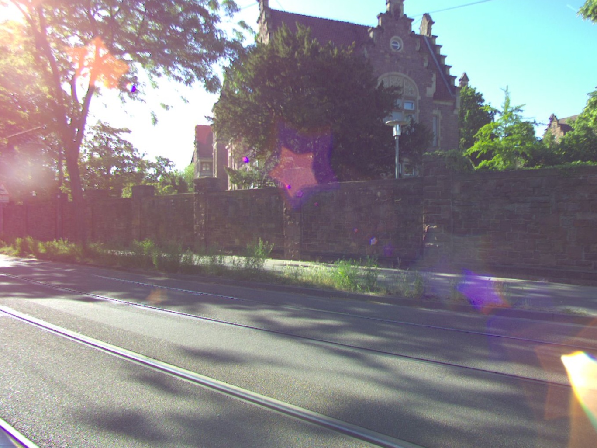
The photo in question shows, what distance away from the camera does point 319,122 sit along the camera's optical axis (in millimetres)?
17713

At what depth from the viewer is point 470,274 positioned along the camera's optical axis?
968 cm

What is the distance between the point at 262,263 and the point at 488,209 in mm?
5240

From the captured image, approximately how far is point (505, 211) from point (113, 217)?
18164 mm

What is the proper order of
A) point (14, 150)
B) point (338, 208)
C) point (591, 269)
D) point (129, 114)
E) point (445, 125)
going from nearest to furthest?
point (591, 269) < point (338, 208) < point (129, 114) < point (445, 125) < point (14, 150)

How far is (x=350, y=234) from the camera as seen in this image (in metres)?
12.1

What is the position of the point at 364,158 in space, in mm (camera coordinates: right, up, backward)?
(2845, 2722, -18290)

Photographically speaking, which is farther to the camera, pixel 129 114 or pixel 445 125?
pixel 445 125

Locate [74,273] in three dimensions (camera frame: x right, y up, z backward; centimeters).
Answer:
(-655, -140, -1342)

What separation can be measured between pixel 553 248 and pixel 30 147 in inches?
1606

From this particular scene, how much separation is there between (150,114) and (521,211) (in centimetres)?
1667

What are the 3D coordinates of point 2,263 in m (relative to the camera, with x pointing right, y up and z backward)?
(-10.78, -1.38, -16.84)

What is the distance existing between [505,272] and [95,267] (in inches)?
473

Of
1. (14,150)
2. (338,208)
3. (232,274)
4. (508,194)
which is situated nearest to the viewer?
(508,194)

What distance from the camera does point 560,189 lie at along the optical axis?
27.8ft

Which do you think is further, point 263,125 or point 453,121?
point 453,121

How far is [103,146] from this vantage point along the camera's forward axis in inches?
1807

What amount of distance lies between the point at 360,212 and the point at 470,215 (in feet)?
10.00

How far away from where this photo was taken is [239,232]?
15.2 meters

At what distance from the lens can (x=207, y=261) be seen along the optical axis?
11.7 m

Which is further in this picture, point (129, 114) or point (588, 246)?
point (129, 114)

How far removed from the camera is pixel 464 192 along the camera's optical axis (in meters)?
9.77

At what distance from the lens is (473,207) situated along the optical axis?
9707mm
